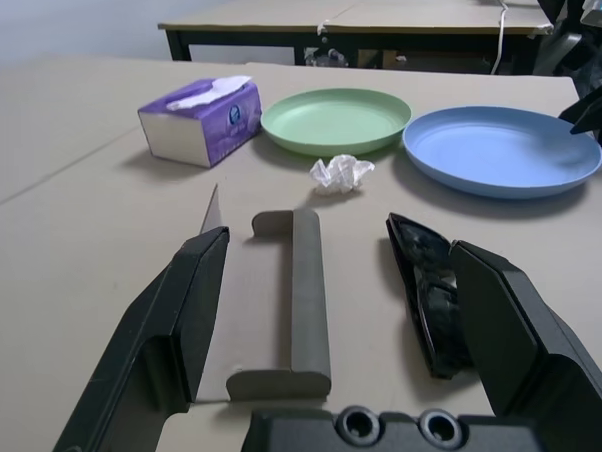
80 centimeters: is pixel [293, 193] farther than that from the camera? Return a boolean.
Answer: False
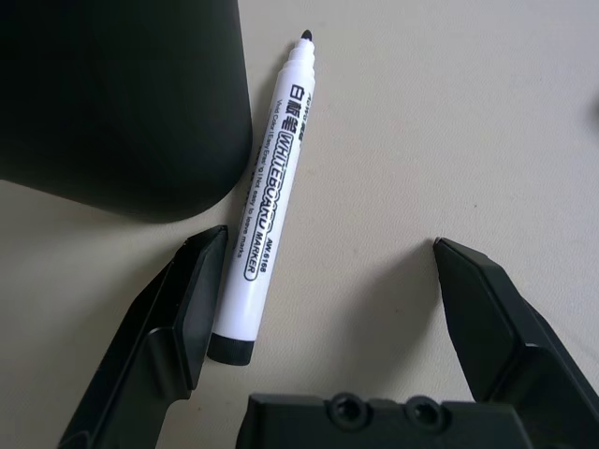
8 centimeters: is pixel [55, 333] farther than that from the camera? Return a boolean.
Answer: True
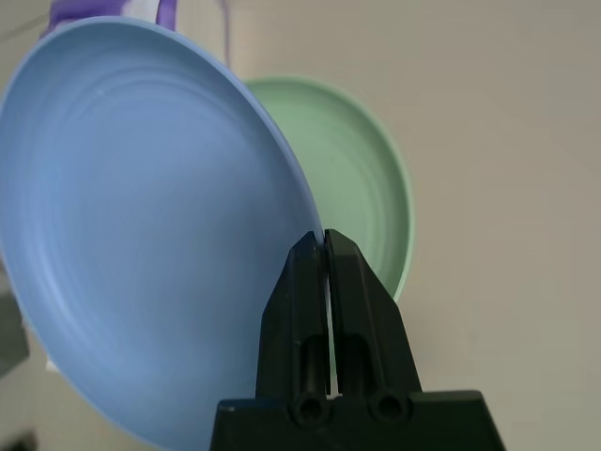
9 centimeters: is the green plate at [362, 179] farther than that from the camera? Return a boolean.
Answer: True
